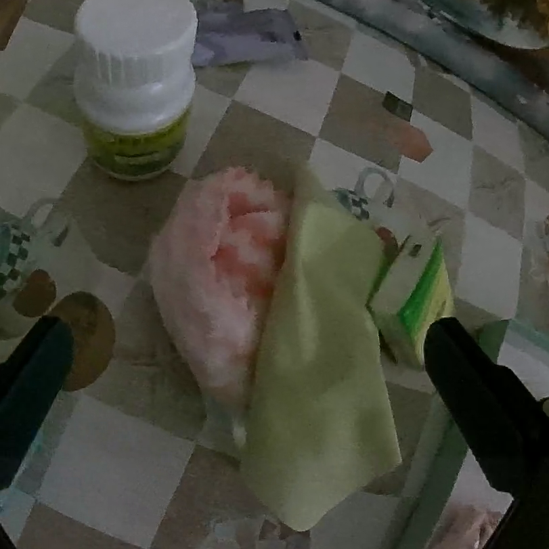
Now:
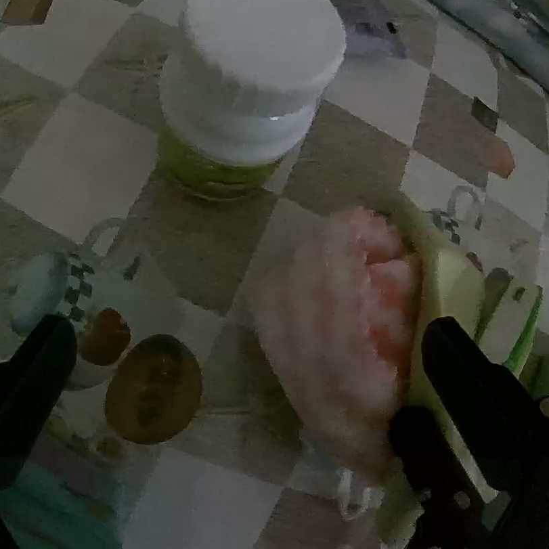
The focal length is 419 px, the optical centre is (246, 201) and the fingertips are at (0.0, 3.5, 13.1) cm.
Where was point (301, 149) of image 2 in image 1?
[210, 140]
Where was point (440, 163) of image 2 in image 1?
[347, 149]
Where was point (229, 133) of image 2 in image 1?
[112, 104]
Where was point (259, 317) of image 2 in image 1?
[152, 271]
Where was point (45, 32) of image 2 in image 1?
[5, 57]
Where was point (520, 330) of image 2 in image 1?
[416, 282]
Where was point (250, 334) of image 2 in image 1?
[150, 289]
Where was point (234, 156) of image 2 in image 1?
[122, 125]
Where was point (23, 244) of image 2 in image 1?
out of view
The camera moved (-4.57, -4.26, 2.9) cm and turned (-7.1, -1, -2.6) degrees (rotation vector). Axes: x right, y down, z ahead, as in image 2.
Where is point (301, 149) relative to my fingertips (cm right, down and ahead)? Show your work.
Match in image 1: (210, 140)
Lens distortion: small
Without the rotation = (210, 140) rotated by (7.1, 1, 2.6) degrees = (221, 84)
Parallax in x = 221 - 301 = -80 px
Pixels from centre = 221 - 246 = -25 px
Depth = (focal length × move right - pixels from centre × move ahead) / parallax = (419 × (-4.57) - (-25) × 2.9) / (-80) = (-1914.83 - (-72.5)) / (-80) = -1842.33 / (-80) = 23.0 cm
Right of the camera = (x - centre x) × depth / focal length = (301 - 246) × 23.0 / 419 = 3.0 cm
Down from the camera = (y - centre y) × depth / focal length = (149 - 201) × 23.0 / 419 = -2.9 cm
Offset = (right, down, depth) - fingertips = (3.0, -2.9, 23.0) - (0.0, 3.5, 13.1) = (3.0, -6.4, 9.9) cm
Between the fingers? no
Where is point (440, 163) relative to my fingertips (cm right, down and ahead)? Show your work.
Match in image 1: (347, 149)
Lens distortion: too large to triangulate
Depth ≈ 24.0 cm
Right of the camera ≈ 12.1 cm
Down from the camera ≈ -2.4 cm
Offset = (right, down, depth) - fingertips = (12.1, -2.4, 24.0) - (0.0, 3.5, 13.1) = (12.1, -5.9, 10.9) cm
Between the fingers? no
